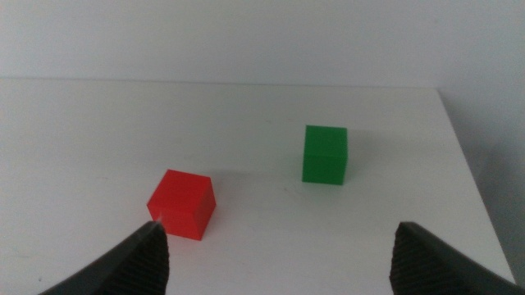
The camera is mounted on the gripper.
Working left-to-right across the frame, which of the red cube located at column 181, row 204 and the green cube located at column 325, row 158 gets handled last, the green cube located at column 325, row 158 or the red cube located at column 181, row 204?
the green cube
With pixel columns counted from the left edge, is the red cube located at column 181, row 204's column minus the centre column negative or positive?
negative
